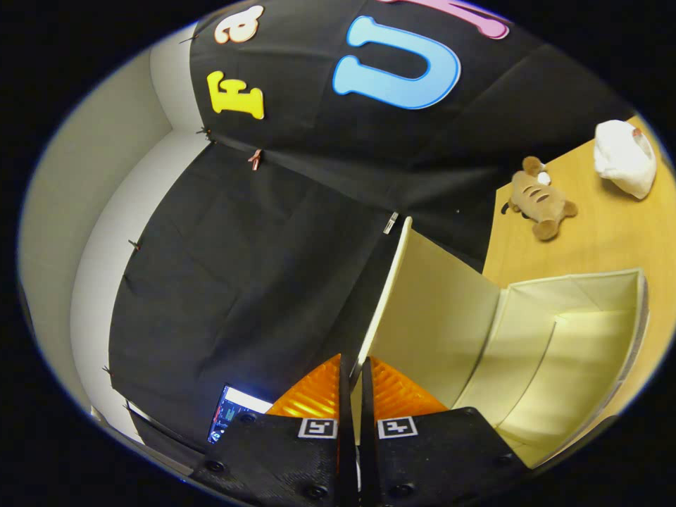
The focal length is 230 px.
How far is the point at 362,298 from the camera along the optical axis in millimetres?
933

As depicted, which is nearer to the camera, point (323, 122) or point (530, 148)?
point (530, 148)

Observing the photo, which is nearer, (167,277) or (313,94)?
(313,94)

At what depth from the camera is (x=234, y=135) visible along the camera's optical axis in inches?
39.06

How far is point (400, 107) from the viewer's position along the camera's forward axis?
526 millimetres

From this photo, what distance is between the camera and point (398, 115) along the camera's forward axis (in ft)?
1.869

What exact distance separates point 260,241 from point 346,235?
379mm

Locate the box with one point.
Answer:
(636, 324)

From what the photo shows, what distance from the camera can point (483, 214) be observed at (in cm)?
84.7

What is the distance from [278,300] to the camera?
2.997 feet

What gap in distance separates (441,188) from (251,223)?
2.749 ft

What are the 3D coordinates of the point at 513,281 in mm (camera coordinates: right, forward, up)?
(403, 418, -70)

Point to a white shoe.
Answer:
(626, 158)

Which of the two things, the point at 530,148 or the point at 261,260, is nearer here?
the point at 530,148

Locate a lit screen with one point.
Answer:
(228, 415)

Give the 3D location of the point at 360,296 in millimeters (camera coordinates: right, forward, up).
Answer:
(90, 935, -201)

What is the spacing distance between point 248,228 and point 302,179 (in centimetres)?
37.2

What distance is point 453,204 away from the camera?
0.873 metres

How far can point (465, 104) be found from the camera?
1.361 ft

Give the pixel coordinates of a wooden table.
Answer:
(612, 239)

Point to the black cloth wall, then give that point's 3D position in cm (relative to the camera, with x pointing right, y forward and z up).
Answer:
[253, 267], at (-36.5, 94.5, -6.8)

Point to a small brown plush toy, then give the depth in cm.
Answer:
[538, 197], 34.8 cm

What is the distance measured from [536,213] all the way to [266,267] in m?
0.951
